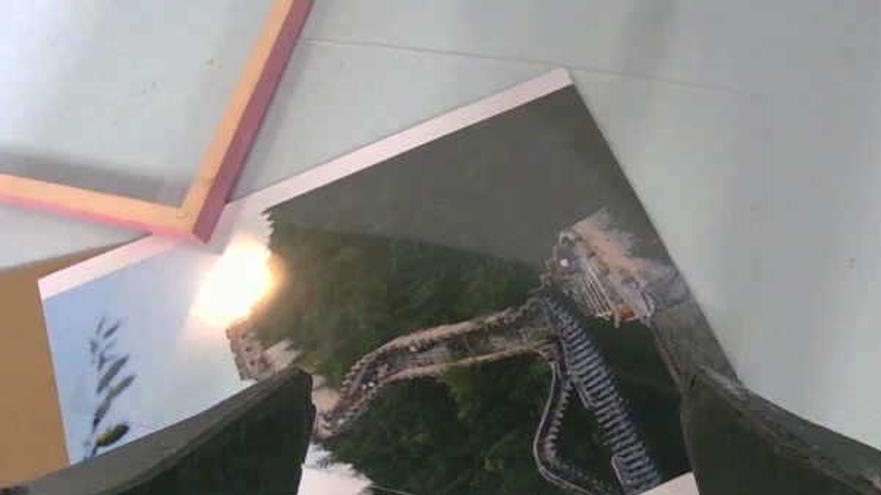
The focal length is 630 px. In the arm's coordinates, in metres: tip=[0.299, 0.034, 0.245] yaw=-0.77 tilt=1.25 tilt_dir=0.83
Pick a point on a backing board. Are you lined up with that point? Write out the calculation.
Backing board: pixel (10, 378)
Spot straight below the gripper: (533, 477)
Offset right in the picture: about -0.341 m
Offset up in the picture: about 0.064 m
Picture right, in the arm's axes = (cos(yaw), sin(yaw)) = (cos(-0.77), sin(-0.77)) = (0.718, -0.696)
Picture up, in the arm's axes = (-sin(yaw), cos(yaw)) = (0.696, 0.718)
Move = offset right * picture right + offset up * picture up = -0.341 * (0.718, -0.696) + 0.064 * (0.696, 0.718) = (-0.200, 0.283) m
Goal = tip + move = (0.299, 0.034) + (-0.200, 0.283) = (0.099, 0.317) m
Length of the move = sqrt((-0.200)^2 + 0.283^2) = 0.347 m
Lined up (within 0.02 m)? 0.347 >= 0.02, so no
